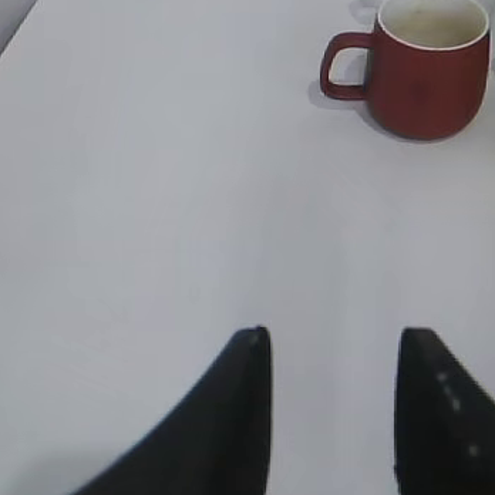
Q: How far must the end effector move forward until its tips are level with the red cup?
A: 363 mm
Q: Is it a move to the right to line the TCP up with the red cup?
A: Yes
